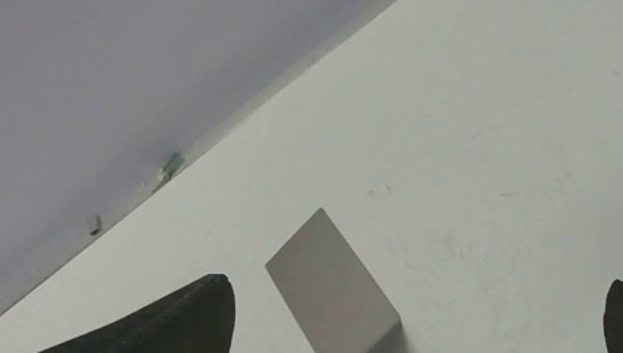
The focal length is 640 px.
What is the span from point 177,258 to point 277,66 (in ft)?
0.705

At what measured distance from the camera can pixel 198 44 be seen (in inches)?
24.98

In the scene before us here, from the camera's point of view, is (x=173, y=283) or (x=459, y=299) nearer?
(x=459, y=299)

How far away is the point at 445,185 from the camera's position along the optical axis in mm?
484

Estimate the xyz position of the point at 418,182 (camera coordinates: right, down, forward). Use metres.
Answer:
(0.086, 0.005, 0.499)

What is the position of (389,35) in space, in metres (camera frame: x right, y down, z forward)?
(0.073, -0.129, 0.588)

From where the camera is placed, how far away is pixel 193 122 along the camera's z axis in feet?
2.311

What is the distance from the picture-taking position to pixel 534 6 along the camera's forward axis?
1.638 feet

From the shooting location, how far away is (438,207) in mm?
479

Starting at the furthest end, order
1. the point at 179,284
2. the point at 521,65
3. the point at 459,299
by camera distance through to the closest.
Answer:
1. the point at 179,284
2. the point at 521,65
3. the point at 459,299

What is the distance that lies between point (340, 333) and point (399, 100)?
203 millimetres

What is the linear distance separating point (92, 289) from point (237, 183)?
0.204 meters

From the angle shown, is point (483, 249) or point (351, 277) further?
point (351, 277)

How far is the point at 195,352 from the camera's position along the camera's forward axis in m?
0.128

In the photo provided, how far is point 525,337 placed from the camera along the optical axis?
1.293ft

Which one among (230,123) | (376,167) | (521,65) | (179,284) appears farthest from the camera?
(230,123)

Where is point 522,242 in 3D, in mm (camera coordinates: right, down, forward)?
(146, 45, 423)

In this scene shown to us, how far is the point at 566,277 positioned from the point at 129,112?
1.511 feet

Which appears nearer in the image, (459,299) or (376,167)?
(459,299)

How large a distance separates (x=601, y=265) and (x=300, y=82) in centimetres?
35.4

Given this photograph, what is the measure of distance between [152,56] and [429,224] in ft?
1.036

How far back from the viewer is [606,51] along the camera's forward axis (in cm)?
44.2

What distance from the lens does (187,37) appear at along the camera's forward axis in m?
0.624
